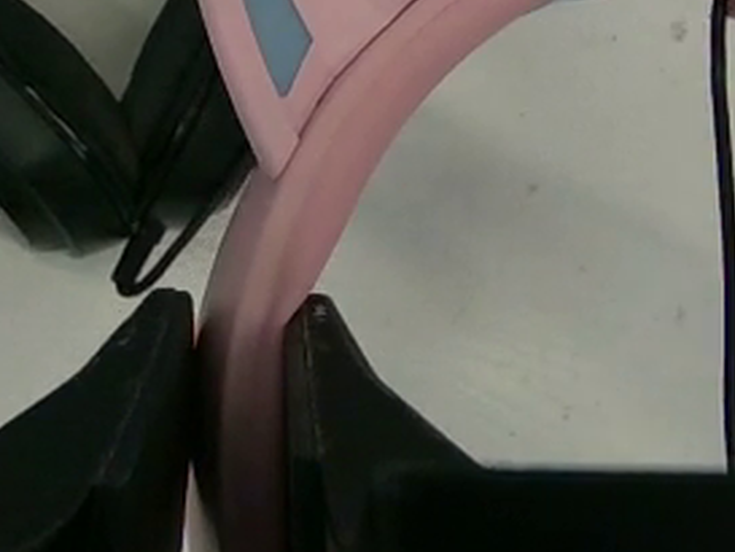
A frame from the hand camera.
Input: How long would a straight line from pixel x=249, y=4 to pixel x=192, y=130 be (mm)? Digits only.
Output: 138
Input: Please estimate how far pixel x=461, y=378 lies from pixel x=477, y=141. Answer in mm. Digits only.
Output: 82
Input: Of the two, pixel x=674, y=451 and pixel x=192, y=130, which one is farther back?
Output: pixel x=674, y=451
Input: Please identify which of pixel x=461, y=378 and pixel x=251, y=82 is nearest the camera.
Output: pixel x=251, y=82
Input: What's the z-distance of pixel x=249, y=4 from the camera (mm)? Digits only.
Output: 136
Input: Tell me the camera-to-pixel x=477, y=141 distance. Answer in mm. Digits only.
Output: 370
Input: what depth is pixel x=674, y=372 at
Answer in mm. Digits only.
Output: 397
